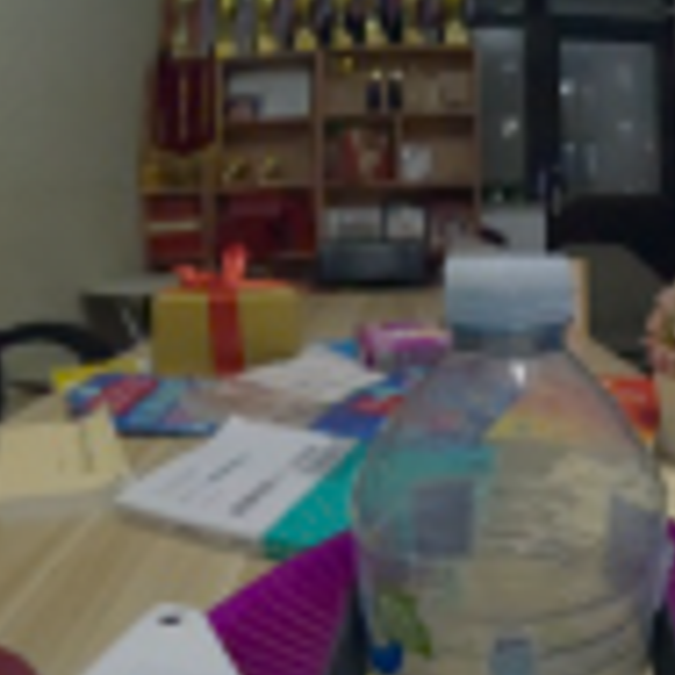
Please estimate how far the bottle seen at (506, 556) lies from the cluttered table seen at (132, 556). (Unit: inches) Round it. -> 15
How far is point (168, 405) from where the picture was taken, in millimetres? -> 706
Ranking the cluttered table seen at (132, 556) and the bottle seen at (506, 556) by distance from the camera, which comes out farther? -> cluttered table
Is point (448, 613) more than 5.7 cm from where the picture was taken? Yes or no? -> yes
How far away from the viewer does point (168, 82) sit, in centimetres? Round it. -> 329
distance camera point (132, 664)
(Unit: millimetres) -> 90
